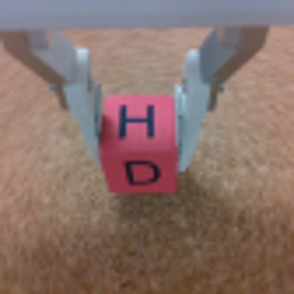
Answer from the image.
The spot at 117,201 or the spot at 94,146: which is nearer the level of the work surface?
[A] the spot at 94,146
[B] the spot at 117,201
B
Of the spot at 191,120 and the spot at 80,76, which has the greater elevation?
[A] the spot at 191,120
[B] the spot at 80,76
B
